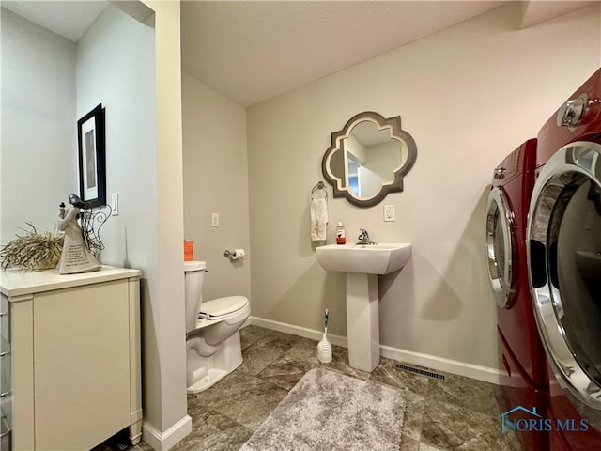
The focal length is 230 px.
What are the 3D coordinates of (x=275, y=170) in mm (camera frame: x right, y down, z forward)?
(-240, -530, 2260)

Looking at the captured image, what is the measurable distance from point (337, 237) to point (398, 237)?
45 centimetres

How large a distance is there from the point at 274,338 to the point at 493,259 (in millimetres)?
1717

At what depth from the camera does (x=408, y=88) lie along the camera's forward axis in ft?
5.46

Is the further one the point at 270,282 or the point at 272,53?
the point at 270,282

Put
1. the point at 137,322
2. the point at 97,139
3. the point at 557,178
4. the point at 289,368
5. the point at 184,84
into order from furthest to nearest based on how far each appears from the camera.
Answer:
the point at 184,84 → the point at 289,368 → the point at 97,139 → the point at 137,322 → the point at 557,178

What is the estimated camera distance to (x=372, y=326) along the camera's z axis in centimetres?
157

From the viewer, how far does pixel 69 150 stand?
156 centimetres

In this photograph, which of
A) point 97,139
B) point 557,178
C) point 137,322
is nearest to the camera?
point 557,178

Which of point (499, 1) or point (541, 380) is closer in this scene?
point (541, 380)

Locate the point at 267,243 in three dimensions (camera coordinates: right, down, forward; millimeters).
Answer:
(-331, 182, 2322)

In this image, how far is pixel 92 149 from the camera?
138cm

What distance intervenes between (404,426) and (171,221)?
1.45 m

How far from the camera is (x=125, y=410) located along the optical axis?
103 centimetres

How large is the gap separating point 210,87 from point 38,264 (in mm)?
1784

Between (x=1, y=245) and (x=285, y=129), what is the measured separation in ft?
6.63

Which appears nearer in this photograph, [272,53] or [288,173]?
[272,53]

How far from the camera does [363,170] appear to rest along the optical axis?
1.83 meters

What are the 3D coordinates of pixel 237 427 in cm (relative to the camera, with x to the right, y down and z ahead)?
(-30, 97, 112)

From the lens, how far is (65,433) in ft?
2.85

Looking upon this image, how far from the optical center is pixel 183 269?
111 centimetres

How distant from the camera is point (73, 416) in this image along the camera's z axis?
887 millimetres

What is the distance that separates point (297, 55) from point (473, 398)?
2.47 metres
